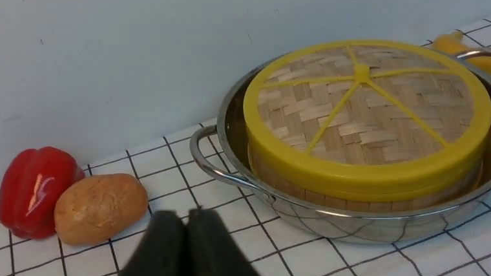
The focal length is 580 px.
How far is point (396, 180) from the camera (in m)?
0.461
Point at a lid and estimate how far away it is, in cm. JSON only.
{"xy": [367, 110], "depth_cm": 50.7}
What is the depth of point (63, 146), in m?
0.667
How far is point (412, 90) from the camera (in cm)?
51.9
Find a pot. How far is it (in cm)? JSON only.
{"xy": [353, 226], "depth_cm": 47.0}
